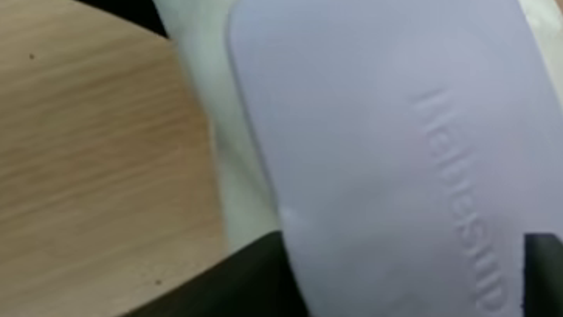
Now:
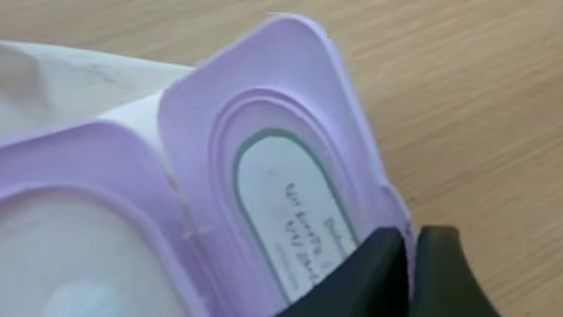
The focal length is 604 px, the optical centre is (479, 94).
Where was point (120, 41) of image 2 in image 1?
out of view
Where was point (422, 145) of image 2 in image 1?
out of view
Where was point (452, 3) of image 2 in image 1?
out of view
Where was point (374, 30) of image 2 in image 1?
out of view
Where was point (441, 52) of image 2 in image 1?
out of view
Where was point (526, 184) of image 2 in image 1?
out of view
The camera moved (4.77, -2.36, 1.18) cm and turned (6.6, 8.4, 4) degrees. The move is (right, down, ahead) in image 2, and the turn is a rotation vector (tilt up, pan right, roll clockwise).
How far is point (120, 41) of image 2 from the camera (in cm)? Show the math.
Same point in image 1: out of view, so can't triangulate
Estimated depth ≈ 21.5 cm
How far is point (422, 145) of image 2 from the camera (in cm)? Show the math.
Same point in image 1: out of view, so can't triangulate
Estimated depth ≈ 23.2 cm
